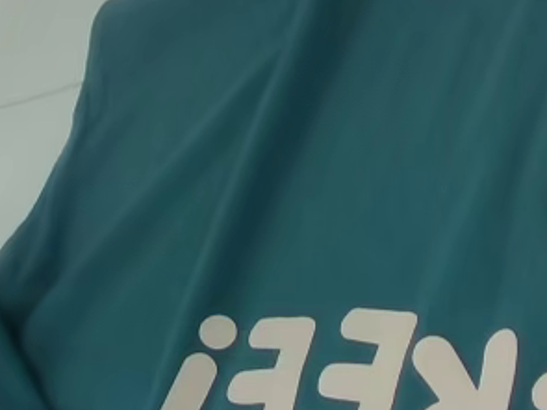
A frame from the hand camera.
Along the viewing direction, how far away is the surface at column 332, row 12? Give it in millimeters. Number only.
466
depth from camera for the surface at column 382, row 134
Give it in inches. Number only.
16.2
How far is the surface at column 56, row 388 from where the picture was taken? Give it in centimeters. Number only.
45.0
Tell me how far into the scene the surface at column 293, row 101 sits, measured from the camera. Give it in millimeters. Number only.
449
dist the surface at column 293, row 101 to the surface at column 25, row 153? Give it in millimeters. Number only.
204
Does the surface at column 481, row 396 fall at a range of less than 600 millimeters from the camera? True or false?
true
